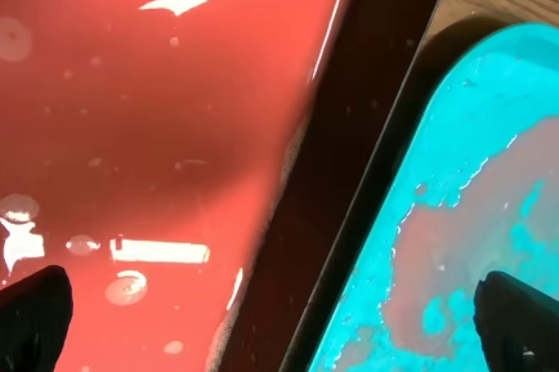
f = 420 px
Input: What lateral offset do the fingertips have to make up to be aligned with the turquoise tray at 531,205? Roughly is fine.
Output: 6 inches right.
Input: How far in front of the end effector tip, along its axis, is the turquoise tray at 531,205? Roughly is fine.
Output: Approx. 5 inches.
